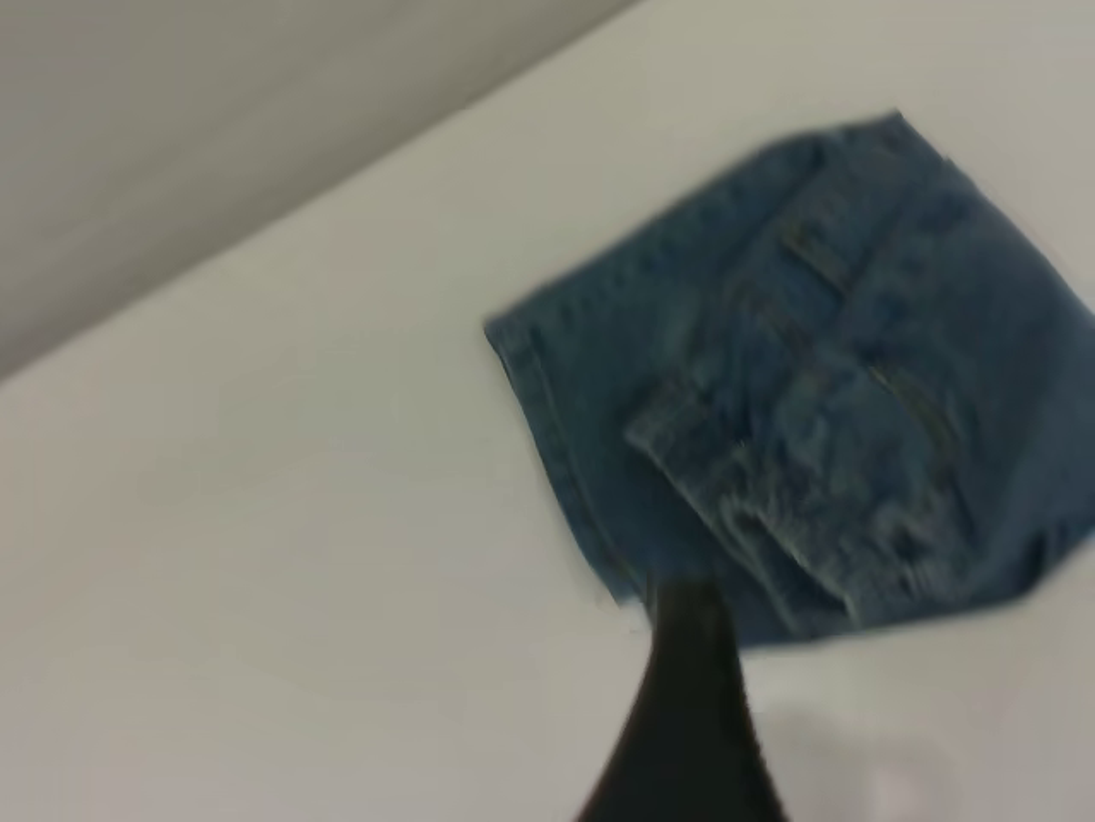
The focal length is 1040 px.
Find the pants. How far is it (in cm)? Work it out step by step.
Location: (822, 393)
Endpoints: (588, 561), (1054, 270)
Span in pixels = sqrt((1054 - 588)^2 + (561 - 270)^2) = 549 px
Physical span: about 28.5 cm
Depth = focal length * physical span / span in pixels = 1040 * 28.5 / 549 = 54.0 cm
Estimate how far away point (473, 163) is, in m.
0.651
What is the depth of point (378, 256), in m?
0.643
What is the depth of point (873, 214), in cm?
57.2
